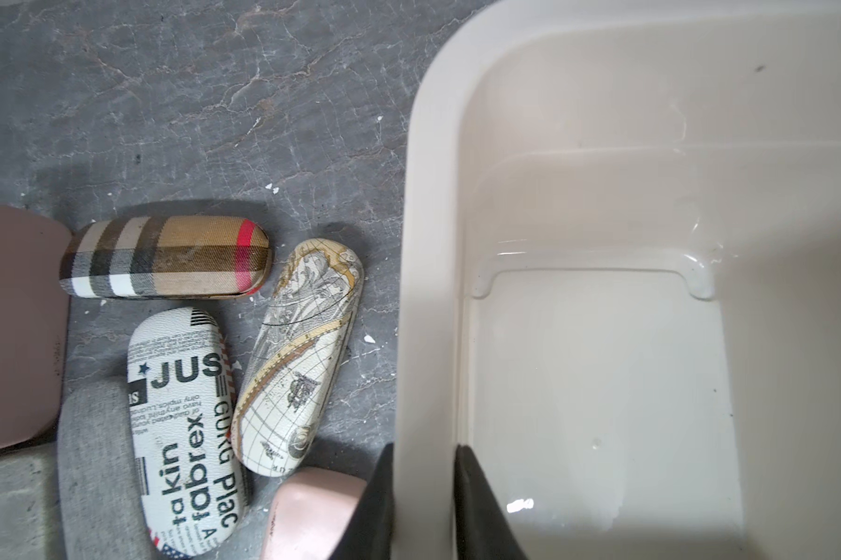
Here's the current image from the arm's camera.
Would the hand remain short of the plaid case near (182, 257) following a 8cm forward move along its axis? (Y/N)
Y
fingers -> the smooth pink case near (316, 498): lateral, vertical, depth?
7.7cm left, 12.3cm down, 6.1cm forward
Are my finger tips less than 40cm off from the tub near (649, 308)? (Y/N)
Y
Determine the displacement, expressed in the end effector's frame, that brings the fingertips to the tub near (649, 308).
14.7cm right, 2.4cm down, 12.2cm forward
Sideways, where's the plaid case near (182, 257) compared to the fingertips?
18.1cm left
